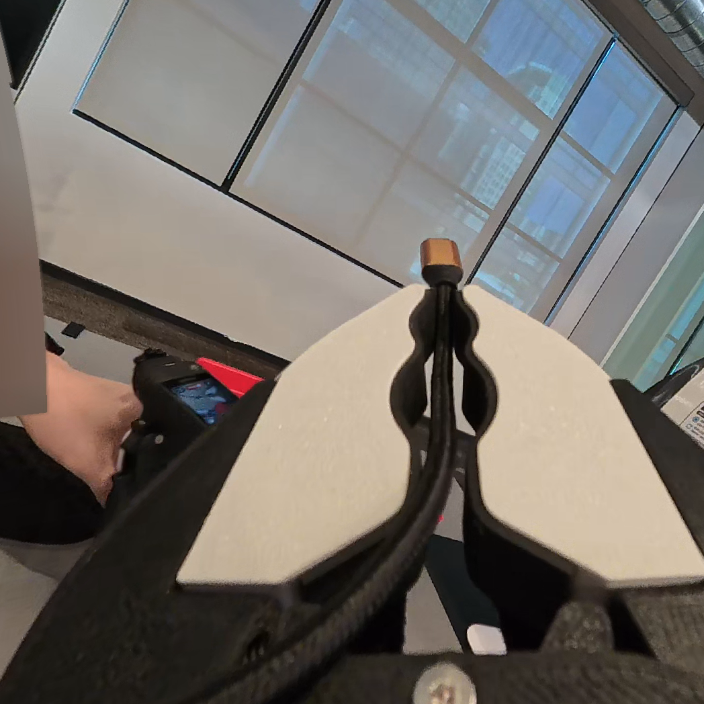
Let me check the distance from the surface at (60, 46) to the surface at (271, 158). Give it in centimeters. Reply in plain English. Answer: They're about 97 cm apart.
What depth does the camera see the surface at (460, 235) at (centimeters)? Reply in plain English. Answer: Estimated at 333 cm.
The surface at (60, 46) or the surface at (660, 632): which one is farther away from the camera? Reply in plain English. Answer: Looks like the surface at (60, 46).
What's the depth to the surface at (178, 595) (centimeters)? Reply in plain English. Answer: 7 cm.
